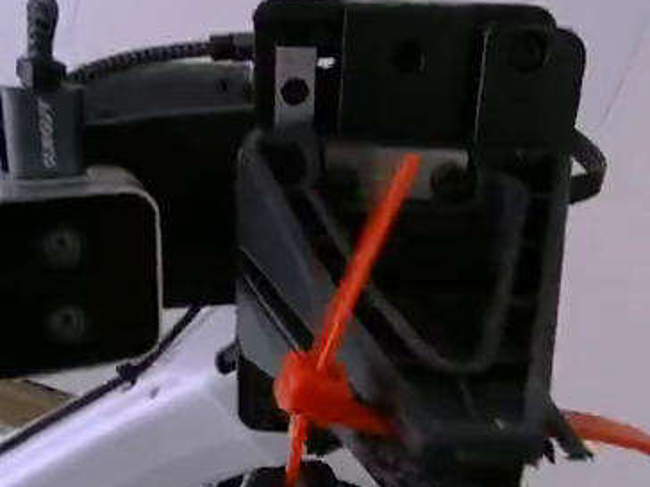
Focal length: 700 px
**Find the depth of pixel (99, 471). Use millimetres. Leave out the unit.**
288

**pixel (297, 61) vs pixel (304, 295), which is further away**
pixel (297, 61)

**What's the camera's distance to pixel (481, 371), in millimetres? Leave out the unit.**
93

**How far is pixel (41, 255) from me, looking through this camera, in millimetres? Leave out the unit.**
145

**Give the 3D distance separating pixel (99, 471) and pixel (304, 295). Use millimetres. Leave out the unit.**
217

